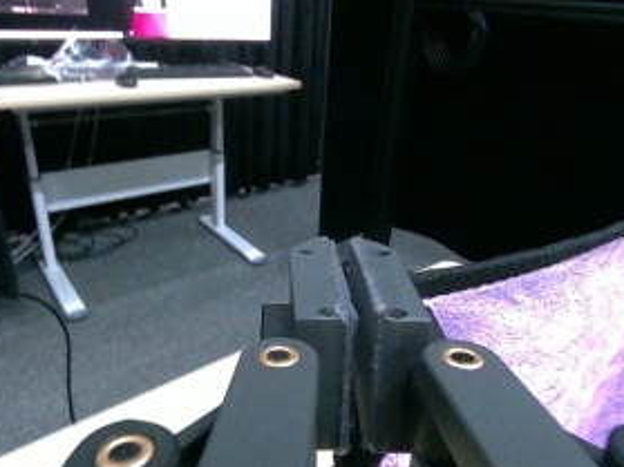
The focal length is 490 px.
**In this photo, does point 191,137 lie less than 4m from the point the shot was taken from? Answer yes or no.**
yes

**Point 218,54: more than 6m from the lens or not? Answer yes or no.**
no

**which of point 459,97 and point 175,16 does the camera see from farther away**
Point 175,16 is the farther one.

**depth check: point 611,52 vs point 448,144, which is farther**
It would be point 448,144.

